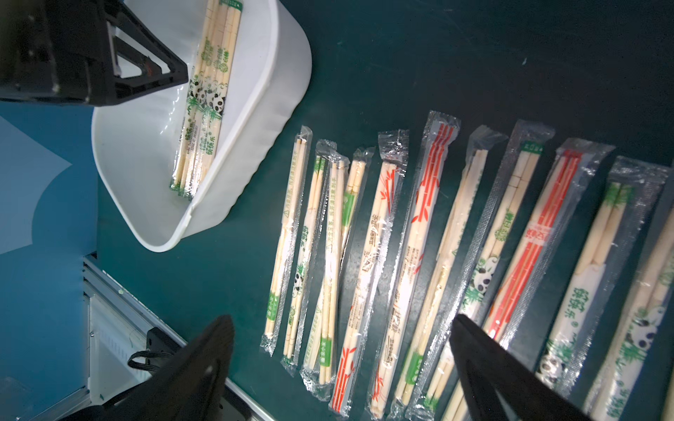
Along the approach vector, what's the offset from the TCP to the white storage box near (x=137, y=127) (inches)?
Something like 8.0 in.

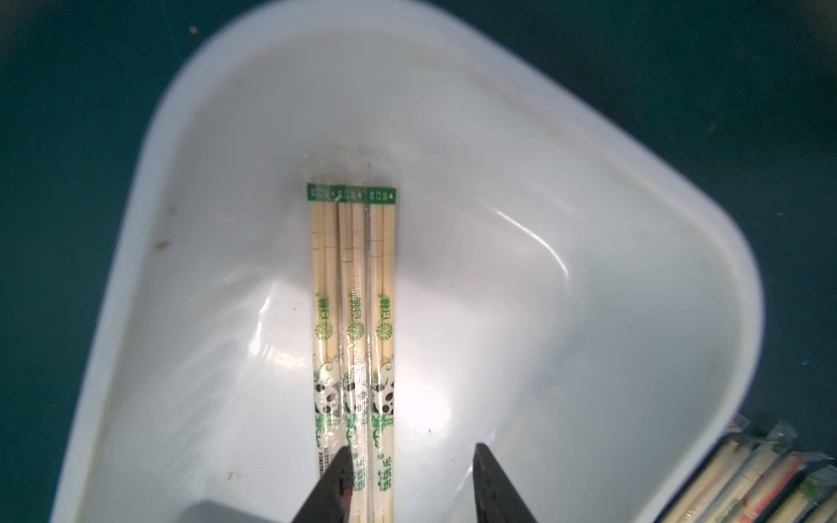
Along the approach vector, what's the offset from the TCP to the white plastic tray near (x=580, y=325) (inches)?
Something like 2.2 in.

